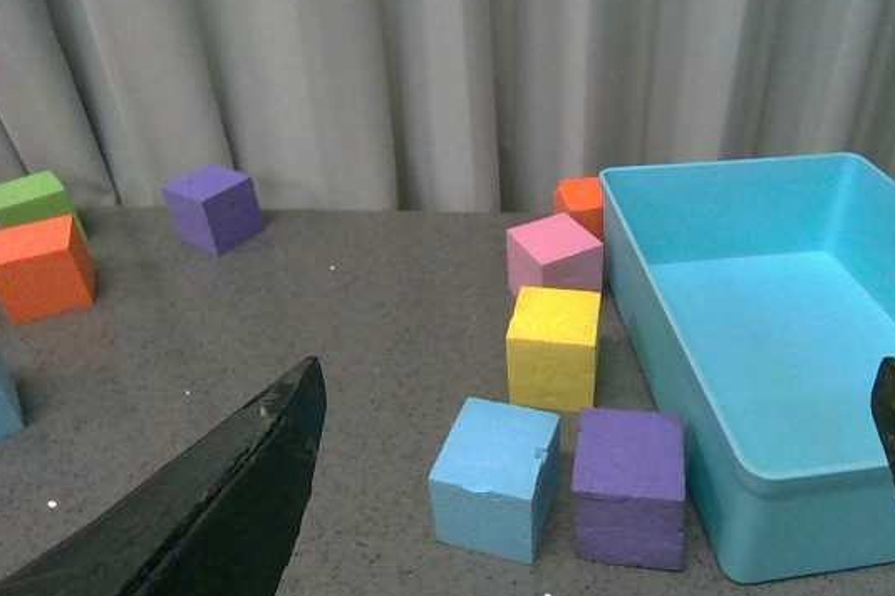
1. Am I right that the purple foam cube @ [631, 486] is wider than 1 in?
Yes.
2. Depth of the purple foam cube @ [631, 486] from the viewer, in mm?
343 mm.
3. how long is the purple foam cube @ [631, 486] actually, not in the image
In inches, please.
Estimated 3.2 in.
